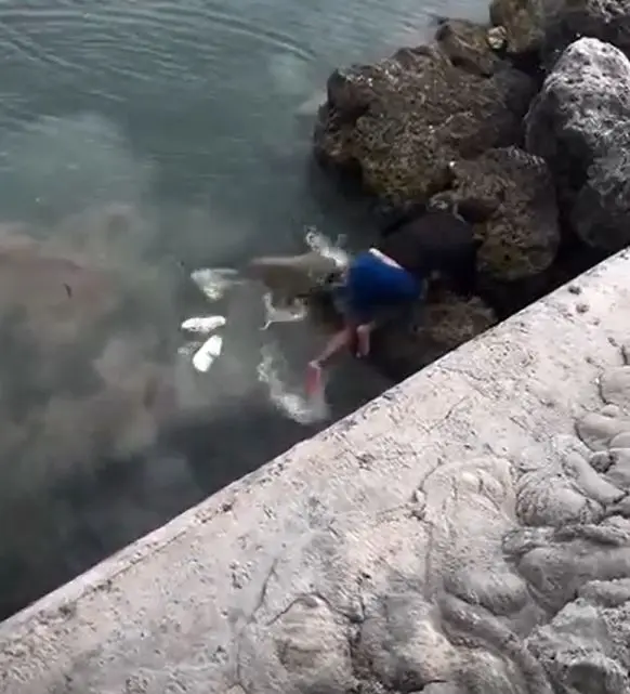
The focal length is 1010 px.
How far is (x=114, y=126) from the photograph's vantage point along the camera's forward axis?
7.14 metres

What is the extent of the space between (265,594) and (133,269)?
3.41 meters

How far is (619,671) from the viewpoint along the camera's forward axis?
2691 millimetres

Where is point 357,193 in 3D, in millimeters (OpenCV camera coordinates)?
(293, -1052, 6930)

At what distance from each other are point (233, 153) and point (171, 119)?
554 mm

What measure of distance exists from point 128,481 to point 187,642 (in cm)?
213

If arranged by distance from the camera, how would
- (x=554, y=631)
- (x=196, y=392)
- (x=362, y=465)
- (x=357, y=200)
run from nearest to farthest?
(x=554, y=631) → (x=362, y=465) → (x=196, y=392) → (x=357, y=200)

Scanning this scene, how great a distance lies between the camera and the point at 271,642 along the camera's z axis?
2.93 metres

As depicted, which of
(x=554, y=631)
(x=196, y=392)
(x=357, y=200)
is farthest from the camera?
(x=357, y=200)

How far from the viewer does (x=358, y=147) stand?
6926mm

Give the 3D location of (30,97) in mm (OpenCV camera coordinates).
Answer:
(-2019, -1769, 7191)

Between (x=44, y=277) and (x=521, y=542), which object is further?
(x=44, y=277)

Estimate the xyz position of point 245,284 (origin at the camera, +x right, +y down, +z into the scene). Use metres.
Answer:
(-0.42, -0.38, 6.14)

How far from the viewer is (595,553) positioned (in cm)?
304

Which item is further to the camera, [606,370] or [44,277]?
[44,277]

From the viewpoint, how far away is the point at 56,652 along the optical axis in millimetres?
2902

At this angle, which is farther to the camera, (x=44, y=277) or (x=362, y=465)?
(x=44, y=277)

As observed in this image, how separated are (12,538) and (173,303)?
180 centimetres

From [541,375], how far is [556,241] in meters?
2.67

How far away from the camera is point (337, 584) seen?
3.08 metres

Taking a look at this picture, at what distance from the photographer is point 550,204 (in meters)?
6.40

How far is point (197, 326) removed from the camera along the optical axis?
5.85 meters

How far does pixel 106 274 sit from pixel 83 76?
86.7 inches
